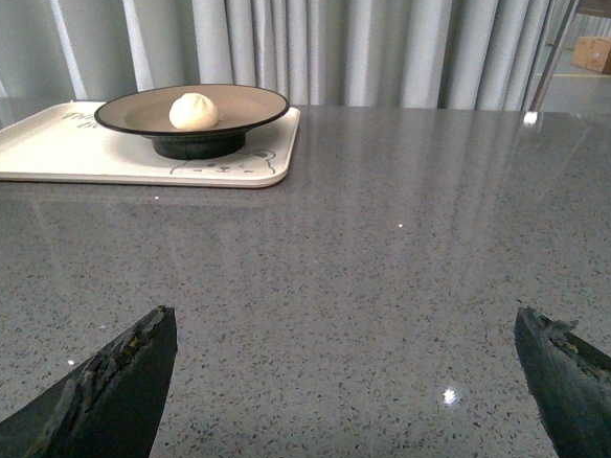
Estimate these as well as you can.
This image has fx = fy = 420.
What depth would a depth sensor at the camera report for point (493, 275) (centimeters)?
30.2

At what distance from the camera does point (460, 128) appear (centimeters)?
61.4

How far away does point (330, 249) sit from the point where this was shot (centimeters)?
32.7

